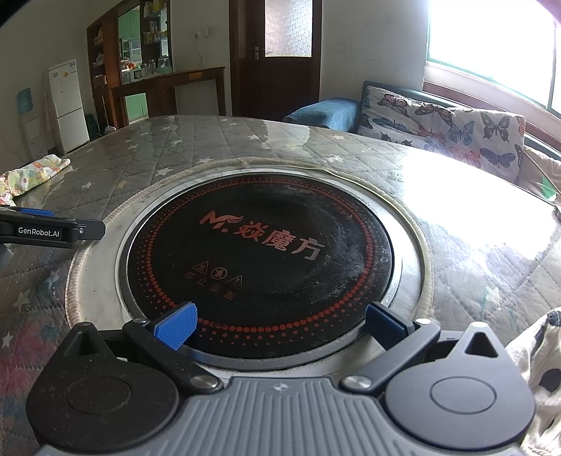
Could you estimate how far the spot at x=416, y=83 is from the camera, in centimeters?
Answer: 142.3 cm
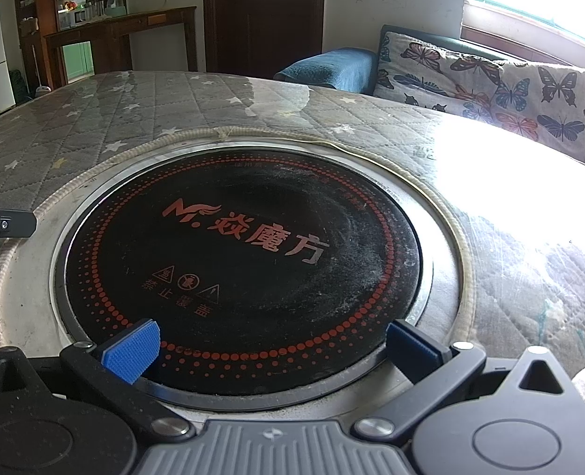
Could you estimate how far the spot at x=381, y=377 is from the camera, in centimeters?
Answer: 14.5 cm
